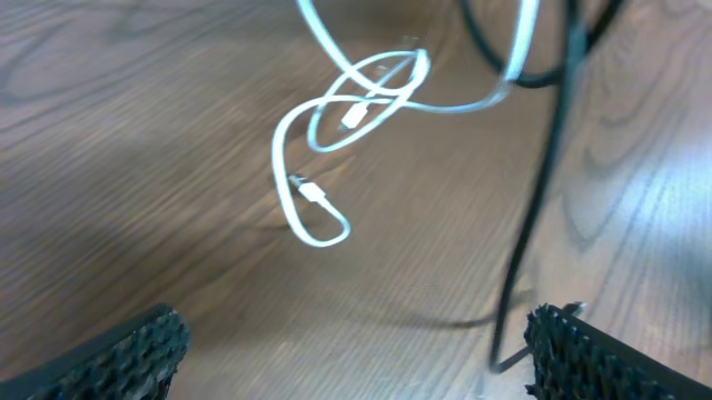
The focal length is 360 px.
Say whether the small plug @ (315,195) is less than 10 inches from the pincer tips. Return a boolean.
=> true
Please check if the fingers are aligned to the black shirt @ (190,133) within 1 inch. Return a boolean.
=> I can't find the black shirt in this picture.
